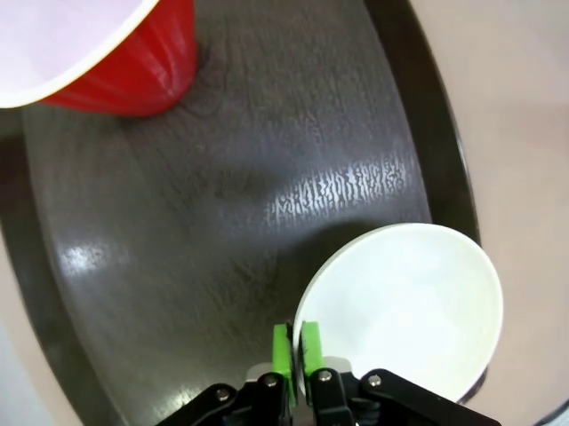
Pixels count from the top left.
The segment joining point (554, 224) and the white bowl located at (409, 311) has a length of 21.2 cm.
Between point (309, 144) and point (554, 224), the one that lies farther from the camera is point (554, 224).
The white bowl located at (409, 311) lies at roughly 15.8 cm from the camera.
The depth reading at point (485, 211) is 20.8 cm.
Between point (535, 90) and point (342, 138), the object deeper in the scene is point (535, 90).
